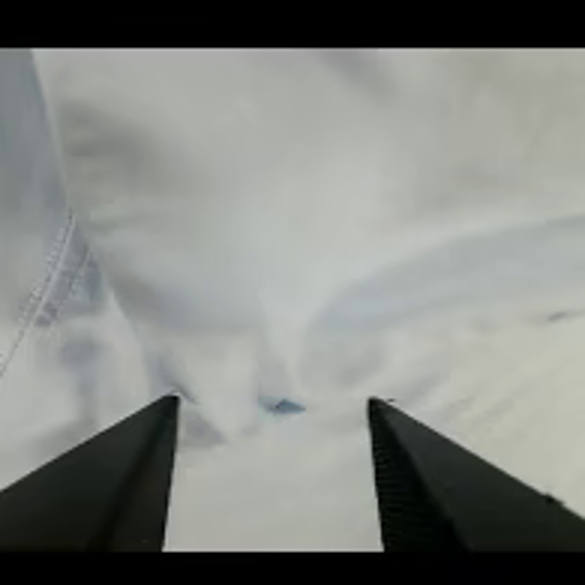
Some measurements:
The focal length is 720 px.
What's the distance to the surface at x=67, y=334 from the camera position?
Somewhere near 19.3 cm.
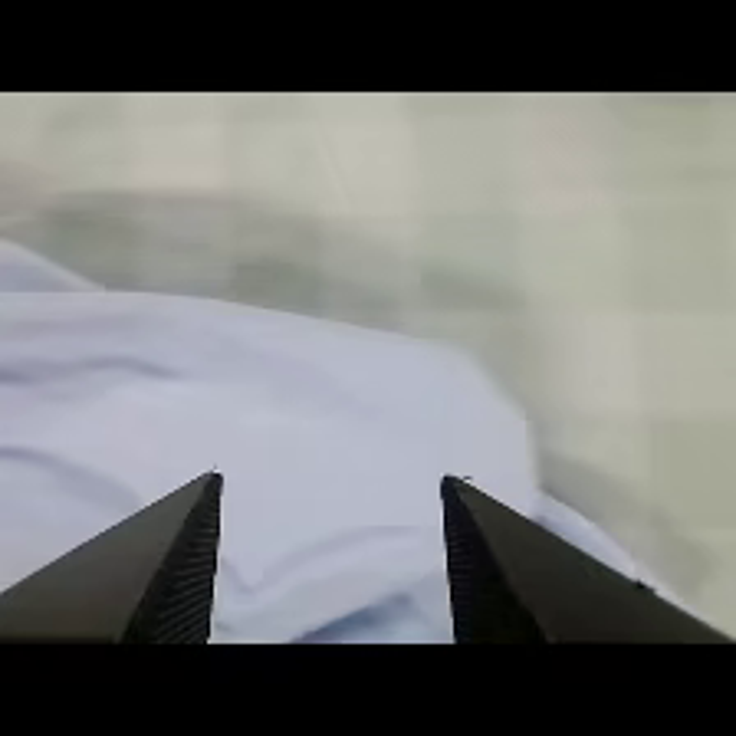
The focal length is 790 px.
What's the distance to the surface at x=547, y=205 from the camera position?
Somewhere near 30.8 cm.
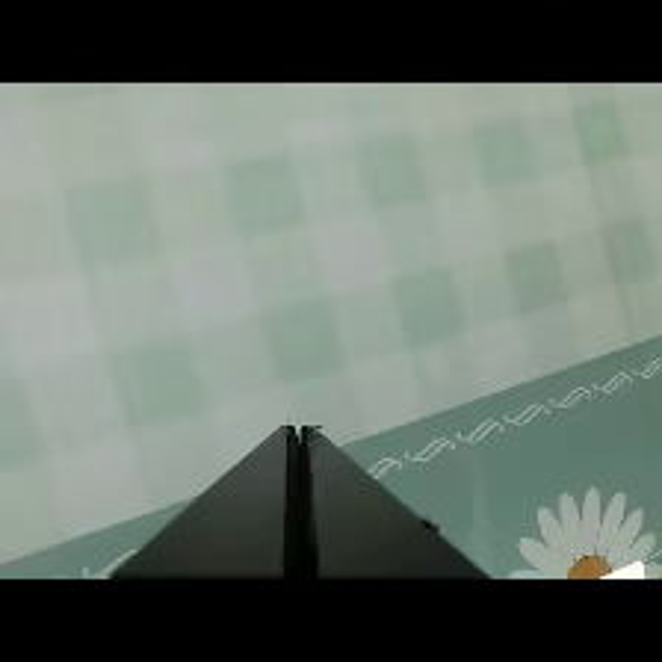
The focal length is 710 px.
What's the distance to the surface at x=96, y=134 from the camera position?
Somewhere near 33.2 cm.
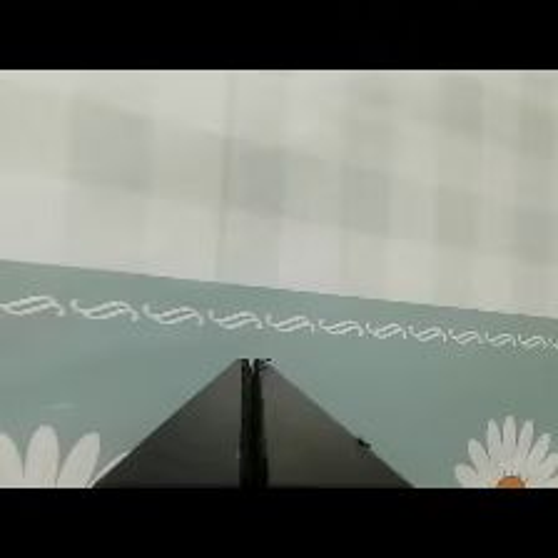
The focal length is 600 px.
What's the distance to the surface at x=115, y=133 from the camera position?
Somewhere near 28.3 cm.
